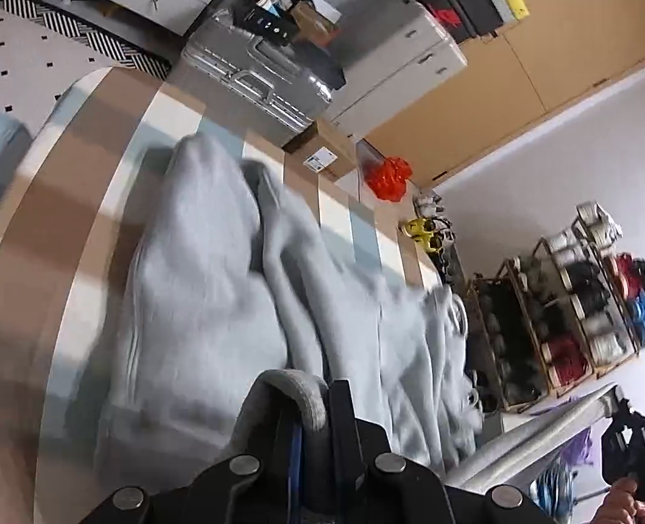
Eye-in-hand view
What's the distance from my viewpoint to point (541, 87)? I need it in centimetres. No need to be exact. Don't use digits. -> One hundred sixty-one centimetres.
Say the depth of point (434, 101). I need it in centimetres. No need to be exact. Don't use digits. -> One hundred seventy-five centimetres.
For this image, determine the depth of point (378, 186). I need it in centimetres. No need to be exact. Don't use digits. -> One hundred seventy-three centimetres.
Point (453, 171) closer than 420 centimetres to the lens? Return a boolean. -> True
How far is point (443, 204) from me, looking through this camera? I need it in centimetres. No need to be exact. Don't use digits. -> Two hundred sixteen centimetres.
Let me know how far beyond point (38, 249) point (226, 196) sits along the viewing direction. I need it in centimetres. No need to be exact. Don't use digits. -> Eleven centimetres.
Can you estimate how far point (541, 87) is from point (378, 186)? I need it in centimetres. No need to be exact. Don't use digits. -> One hundred nine centimetres.
